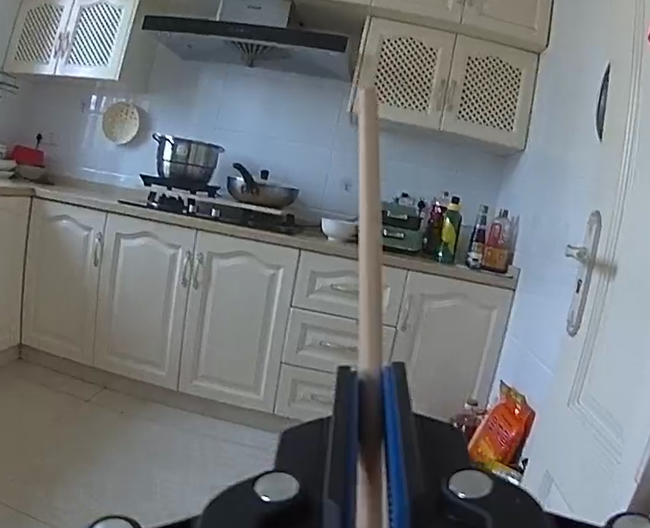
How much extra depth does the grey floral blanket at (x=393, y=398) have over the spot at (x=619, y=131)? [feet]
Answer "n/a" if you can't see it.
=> n/a
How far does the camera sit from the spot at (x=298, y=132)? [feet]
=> About 7.8 feet.
